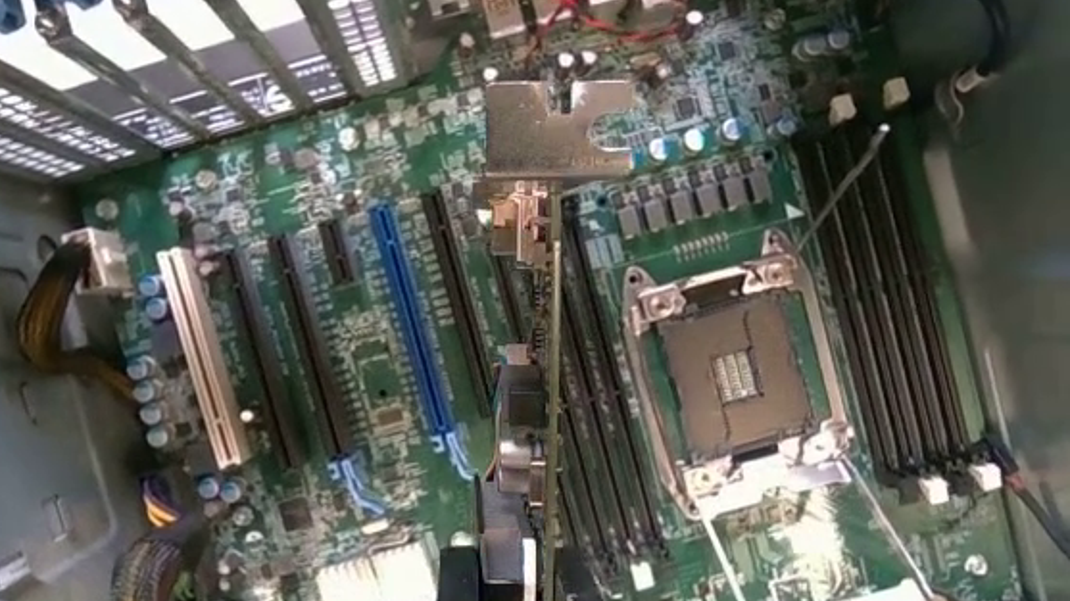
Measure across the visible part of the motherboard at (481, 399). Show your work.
Actual size ≈ 31.1 cm
Endpoints: (177, 482), (948, 274)
Size in pixels = √((948 - 177)² + (482 - 274)²) = 799 px
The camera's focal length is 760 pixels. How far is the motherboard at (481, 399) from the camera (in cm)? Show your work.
Distance from the camera = focal length · actual size / size in pixels = 760 · 31.1 / 799 = 29.6 cm
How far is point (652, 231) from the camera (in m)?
0.29
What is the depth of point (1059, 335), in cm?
24.8
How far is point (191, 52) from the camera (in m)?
0.22
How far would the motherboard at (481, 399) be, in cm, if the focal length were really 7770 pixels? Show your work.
Distance from the camera = focal length · actual size / size in pixels = 7770 · 31.1 / 799 = 302.4 cm
